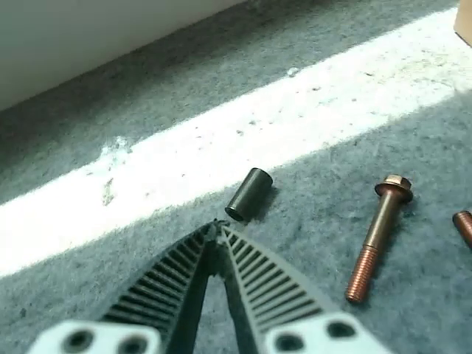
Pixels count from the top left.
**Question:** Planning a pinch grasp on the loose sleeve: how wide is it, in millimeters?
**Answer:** 19

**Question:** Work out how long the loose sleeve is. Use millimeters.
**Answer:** 37

